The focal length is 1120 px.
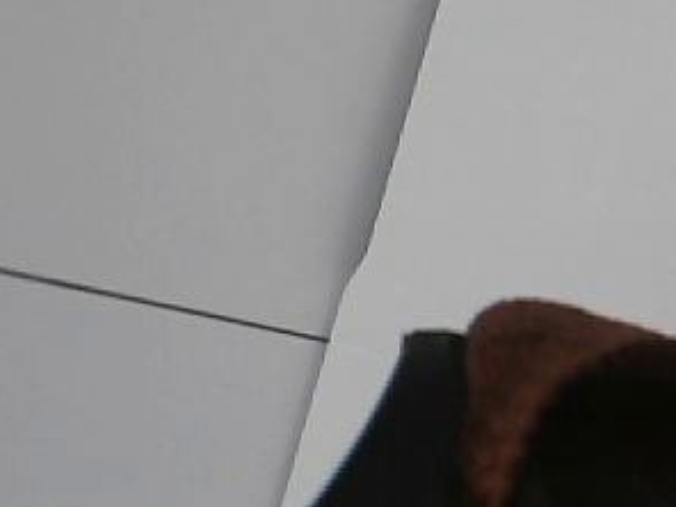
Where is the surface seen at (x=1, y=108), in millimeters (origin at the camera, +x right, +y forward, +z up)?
(-278, 970, 122)

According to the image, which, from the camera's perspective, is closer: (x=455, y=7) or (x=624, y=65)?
(x=624, y=65)

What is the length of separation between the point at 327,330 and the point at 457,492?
106.1cm

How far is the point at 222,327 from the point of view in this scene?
1.093 m

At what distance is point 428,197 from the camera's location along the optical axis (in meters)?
1.077

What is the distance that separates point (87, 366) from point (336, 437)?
0.798 ft

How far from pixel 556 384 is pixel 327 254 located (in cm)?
104.9

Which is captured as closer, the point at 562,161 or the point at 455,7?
the point at 562,161

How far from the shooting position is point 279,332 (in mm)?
1121

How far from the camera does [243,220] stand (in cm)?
109.2

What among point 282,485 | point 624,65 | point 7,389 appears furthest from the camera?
point 282,485

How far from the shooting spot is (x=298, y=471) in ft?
3.782

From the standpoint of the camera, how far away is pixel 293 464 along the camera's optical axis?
3.750ft

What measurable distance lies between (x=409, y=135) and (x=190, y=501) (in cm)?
39.9

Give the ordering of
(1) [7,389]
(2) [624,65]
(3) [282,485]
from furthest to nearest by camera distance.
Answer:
(3) [282,485] → (1) [7,389] → (2) [624,65]

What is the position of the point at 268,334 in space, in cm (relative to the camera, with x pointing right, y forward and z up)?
(-6.5, 111.4, -7.6)

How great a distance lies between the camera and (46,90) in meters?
0.987

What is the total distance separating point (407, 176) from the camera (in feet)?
3.666

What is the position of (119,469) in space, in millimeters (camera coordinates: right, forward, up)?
(-189, 1059, -187)

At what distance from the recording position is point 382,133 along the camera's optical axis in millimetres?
1156

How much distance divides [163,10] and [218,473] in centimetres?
43.3

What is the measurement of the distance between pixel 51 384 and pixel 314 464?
0.266m
